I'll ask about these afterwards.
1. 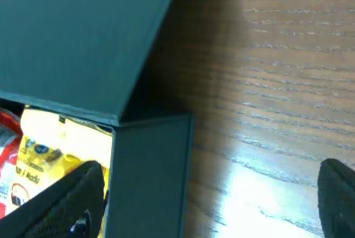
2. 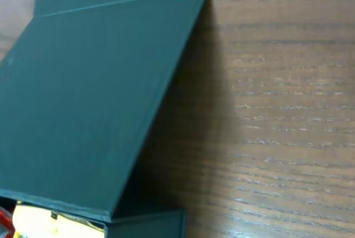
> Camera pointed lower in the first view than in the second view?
yes
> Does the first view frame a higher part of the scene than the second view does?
no
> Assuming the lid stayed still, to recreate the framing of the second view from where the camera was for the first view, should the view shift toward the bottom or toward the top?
toward the top
